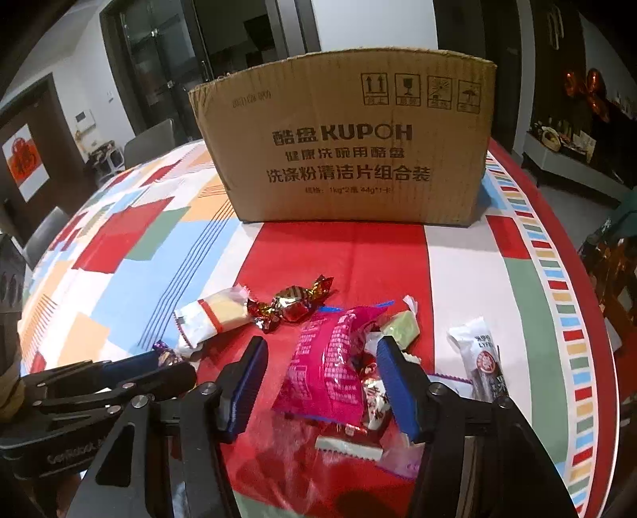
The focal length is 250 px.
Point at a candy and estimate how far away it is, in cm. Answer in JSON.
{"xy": [290, 305], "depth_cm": 16.0}
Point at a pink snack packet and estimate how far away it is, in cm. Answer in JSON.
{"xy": [321, 382], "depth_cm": 10.5}
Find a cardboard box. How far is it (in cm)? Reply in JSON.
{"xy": [363, 134], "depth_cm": 15.2}
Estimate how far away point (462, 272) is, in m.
0.169
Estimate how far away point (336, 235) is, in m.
0.216
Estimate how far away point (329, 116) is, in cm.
14.5
